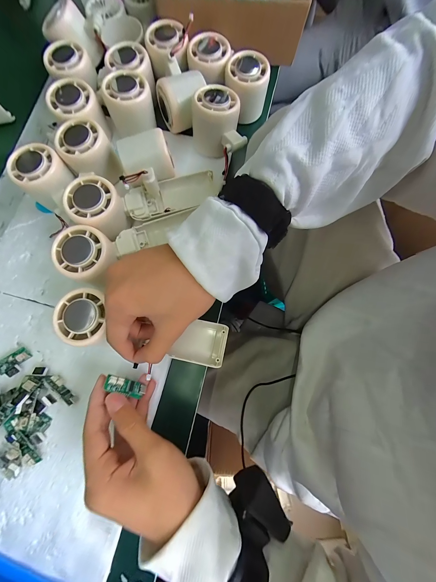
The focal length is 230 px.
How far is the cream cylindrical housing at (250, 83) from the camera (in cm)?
30.5
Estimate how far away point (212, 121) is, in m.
0.26
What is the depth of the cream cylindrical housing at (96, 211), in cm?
25.3
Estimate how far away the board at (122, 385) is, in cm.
22.2
